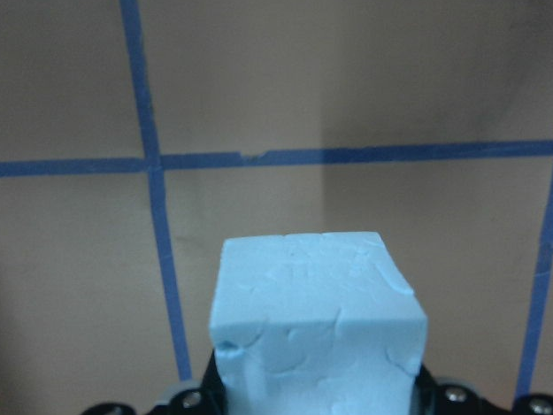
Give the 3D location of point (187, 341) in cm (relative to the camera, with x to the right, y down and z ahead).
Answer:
(-6.3, 9.5, 29.2)

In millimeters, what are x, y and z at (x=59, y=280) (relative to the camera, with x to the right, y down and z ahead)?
(-149, 50, 282)

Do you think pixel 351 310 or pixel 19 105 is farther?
pixel 19 105

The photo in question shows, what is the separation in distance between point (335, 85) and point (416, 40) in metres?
0.05

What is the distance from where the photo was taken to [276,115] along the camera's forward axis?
23.7cm

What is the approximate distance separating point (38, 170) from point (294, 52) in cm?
17.3

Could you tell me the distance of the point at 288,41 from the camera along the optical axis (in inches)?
8.78

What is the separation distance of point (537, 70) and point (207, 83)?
0.18 metres

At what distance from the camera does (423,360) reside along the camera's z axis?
0.29 metres

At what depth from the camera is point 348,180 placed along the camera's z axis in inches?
9.73

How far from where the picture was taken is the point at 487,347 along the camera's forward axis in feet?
0.92

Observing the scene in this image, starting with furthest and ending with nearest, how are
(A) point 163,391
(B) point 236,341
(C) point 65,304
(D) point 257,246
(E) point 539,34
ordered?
(A) point 163,391 > (C) point 65,304 > (E) point 539,34 > (D) point 257,246 > (B) point 236,341

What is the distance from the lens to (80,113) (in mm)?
243

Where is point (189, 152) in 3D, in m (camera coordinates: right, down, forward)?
(-0.052, -0.033, 0.247)

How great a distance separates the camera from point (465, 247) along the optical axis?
257 millimetres

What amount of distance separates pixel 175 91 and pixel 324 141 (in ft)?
0.30

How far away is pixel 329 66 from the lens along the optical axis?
0.23 metres

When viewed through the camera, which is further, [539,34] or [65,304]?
[65,304]

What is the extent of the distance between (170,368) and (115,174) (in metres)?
0.15

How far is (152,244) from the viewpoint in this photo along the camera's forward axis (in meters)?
0.27

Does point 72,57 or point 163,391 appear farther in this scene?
point 163,391

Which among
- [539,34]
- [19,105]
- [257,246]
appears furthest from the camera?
[19,105]

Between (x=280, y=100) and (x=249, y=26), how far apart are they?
0.04 meters
